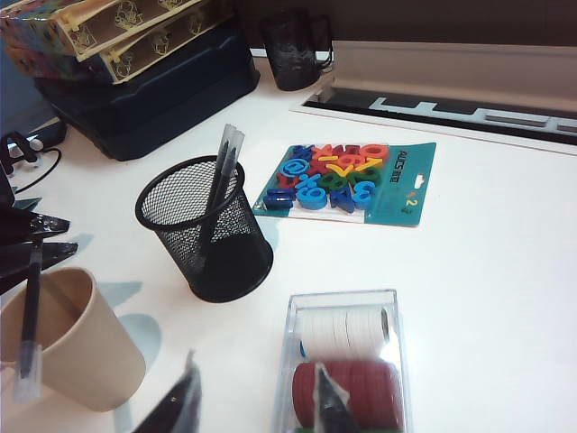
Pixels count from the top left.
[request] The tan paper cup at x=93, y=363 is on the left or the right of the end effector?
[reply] Left
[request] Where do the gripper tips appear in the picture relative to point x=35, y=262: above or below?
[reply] Below
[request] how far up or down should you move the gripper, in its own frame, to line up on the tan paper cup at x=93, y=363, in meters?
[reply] Down 0.145 meters
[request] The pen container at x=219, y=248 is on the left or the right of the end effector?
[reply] Left
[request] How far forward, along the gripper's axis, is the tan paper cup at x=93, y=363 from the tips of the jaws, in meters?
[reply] Around 0.117 meters
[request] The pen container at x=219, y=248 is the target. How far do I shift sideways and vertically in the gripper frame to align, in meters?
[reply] Left 0.054 meters, then down 0.111 meters
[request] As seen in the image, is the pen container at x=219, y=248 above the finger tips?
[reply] Yes
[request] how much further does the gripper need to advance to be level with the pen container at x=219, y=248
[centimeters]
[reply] Around 20.1 centimeters
